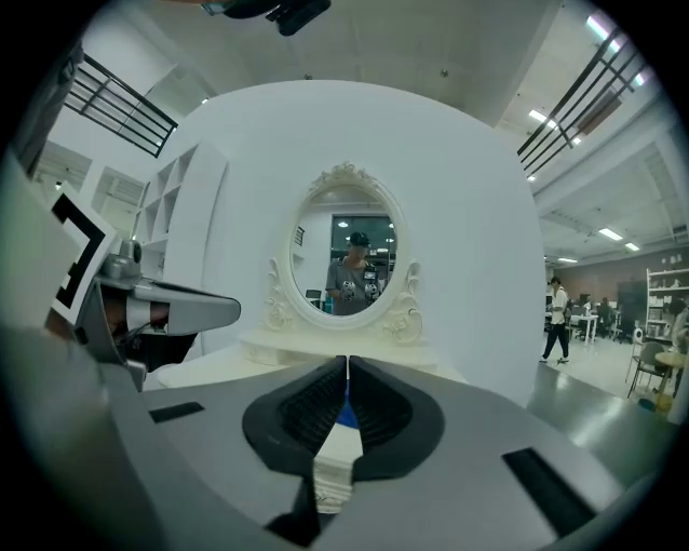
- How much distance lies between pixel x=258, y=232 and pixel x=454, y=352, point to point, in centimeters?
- 98.6 centimeters
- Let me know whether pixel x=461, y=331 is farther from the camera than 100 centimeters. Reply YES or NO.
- NO
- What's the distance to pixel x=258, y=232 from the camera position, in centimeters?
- 70.4 centimeters
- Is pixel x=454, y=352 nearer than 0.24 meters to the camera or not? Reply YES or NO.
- NO
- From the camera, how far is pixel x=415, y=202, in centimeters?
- 59.7 centimeters
